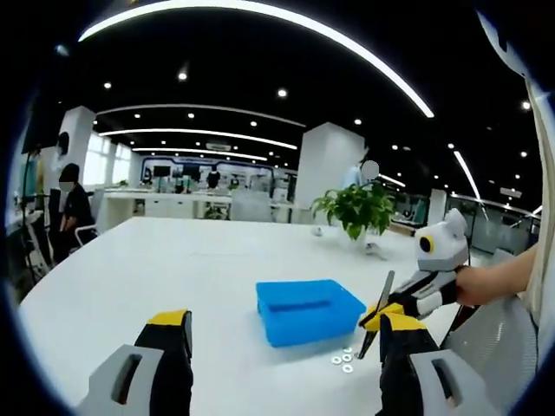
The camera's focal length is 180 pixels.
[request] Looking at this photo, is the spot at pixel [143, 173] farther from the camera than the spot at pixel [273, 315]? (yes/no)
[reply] yes
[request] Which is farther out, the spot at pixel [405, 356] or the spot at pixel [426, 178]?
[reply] the spot at pixel [426, 178]
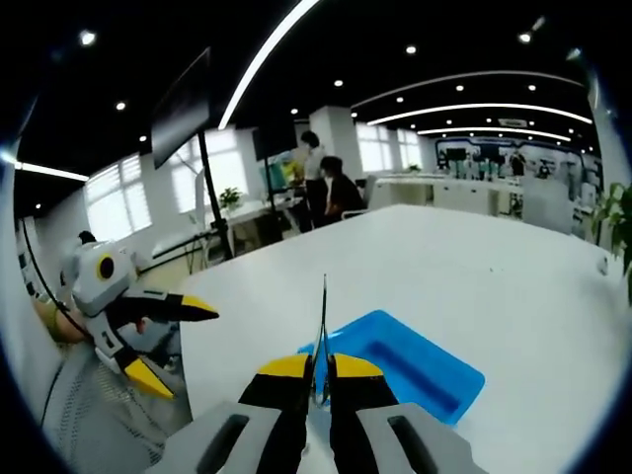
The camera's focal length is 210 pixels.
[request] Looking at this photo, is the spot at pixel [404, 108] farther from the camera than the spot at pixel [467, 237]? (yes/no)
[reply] yes
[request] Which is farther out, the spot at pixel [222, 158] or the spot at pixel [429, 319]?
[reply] the spot at pixel [222, 158]
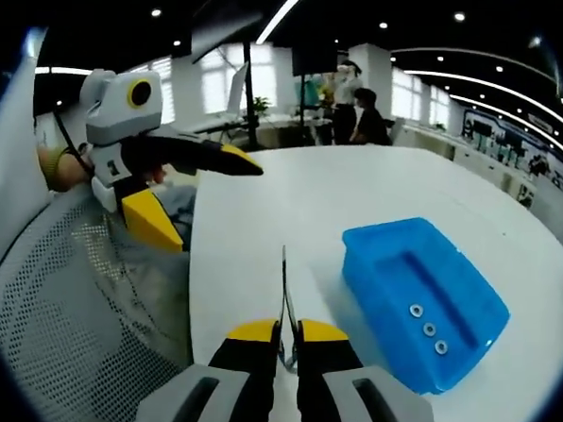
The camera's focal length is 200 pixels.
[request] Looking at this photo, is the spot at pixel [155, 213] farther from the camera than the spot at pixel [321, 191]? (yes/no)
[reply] no
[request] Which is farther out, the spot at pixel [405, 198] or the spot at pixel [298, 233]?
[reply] the spot at pixel [405, 198]
